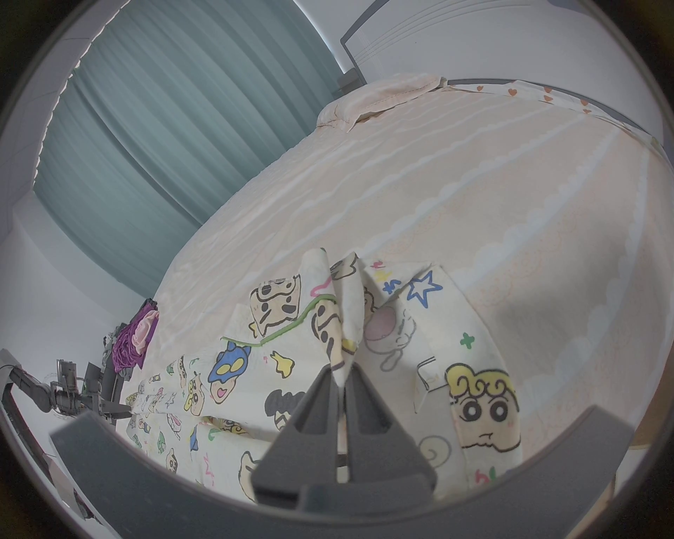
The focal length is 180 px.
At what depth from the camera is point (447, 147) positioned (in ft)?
0.62

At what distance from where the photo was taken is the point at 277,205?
364 millimetres

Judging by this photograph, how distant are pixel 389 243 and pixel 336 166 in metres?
0.25

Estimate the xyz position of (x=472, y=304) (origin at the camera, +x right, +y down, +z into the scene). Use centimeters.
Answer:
(8.0, 2.0, 9.1)

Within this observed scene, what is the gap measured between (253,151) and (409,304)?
1.61 meters

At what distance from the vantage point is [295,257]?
214 millimetres

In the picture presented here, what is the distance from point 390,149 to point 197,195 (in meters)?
1.71

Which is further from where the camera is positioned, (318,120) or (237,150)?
(237,150)

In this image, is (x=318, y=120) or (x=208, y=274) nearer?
(x=208, y=274)

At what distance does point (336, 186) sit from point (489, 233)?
0.22 metres

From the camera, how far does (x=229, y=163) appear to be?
120.1 centimetres

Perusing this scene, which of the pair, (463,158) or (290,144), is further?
(290,144)

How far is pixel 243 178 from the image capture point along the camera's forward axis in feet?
4.31

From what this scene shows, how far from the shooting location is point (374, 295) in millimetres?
117

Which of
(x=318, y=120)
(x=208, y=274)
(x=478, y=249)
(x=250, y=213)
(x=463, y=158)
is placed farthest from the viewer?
(x=318, y=120)

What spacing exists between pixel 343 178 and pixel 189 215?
1.78m

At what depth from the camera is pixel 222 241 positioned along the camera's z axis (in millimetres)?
457

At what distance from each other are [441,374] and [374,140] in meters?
0.40

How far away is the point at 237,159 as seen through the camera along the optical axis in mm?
1204

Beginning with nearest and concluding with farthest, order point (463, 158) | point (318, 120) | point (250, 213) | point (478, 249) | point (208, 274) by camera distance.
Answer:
point (478, 249), point (463, 158), point (208, 274), point (250, 213), point (318, 120)

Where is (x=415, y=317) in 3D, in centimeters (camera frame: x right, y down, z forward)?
(4.9, 2.9, 10.7)

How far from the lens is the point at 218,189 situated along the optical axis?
4.279 ft

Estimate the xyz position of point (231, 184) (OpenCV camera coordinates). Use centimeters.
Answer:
(-88.4, -72.1, 131.7)
